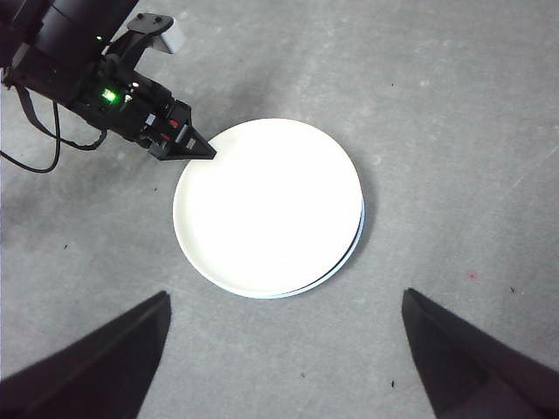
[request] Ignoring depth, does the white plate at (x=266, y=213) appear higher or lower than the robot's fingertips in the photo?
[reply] Higher.
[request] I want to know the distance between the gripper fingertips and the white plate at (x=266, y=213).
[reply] Approximately 33.0 cm.
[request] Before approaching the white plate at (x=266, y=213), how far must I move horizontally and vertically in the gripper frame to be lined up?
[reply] Left 2.3 cm and down 9.7 cm.
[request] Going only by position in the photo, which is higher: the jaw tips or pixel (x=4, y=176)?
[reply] Pixel (x=4, y=176).
